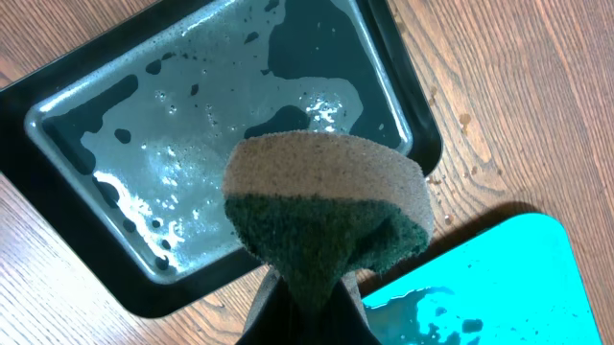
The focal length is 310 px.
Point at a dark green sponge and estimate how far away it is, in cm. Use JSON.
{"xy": [329, 212], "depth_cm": 6.7}
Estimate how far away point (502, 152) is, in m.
0.280
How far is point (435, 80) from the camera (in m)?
0.255
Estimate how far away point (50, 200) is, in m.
0.218
